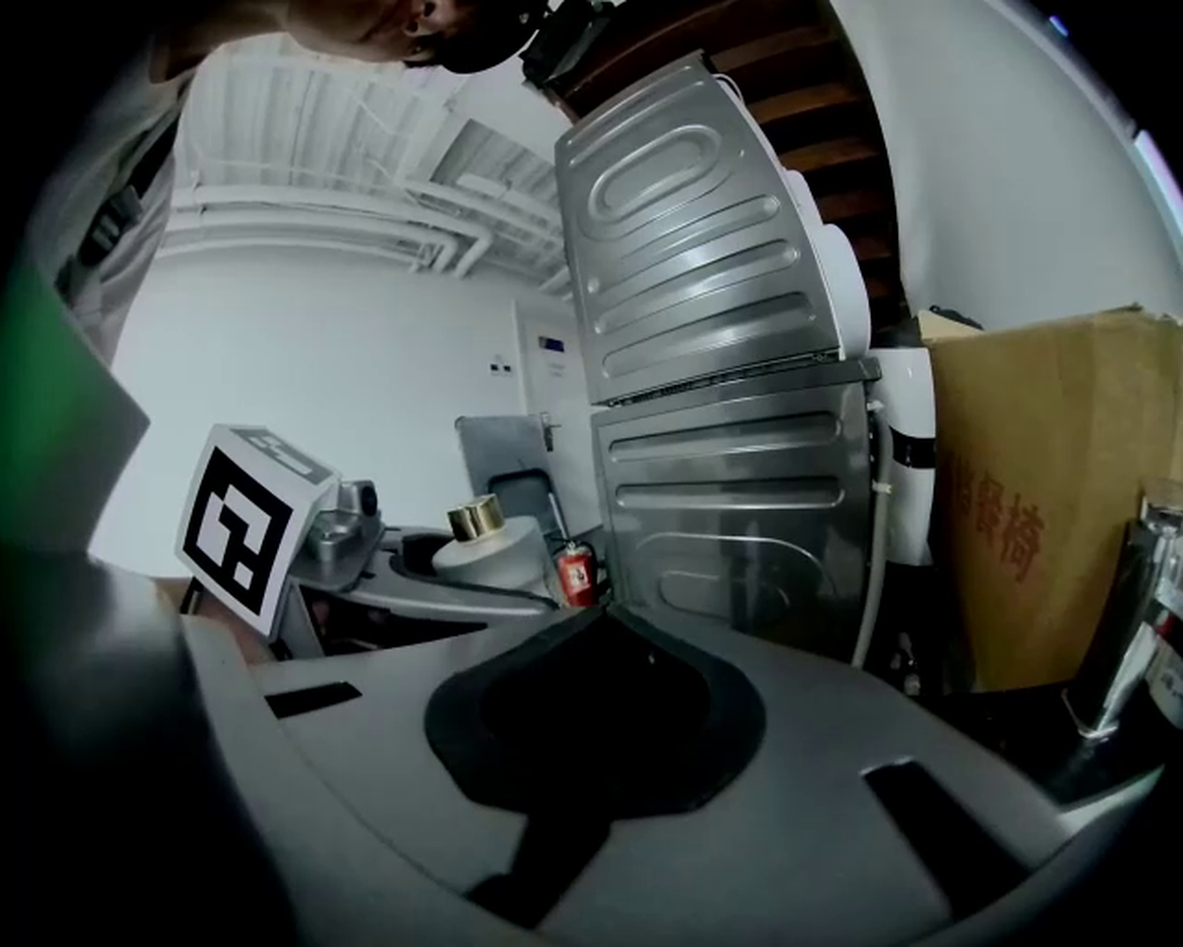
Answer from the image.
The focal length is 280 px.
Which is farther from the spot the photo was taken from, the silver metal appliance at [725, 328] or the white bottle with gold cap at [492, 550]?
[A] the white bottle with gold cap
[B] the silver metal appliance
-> B
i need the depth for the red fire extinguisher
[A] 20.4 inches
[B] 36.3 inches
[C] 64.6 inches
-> B
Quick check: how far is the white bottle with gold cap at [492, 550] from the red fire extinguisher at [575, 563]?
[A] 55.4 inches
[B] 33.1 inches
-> B
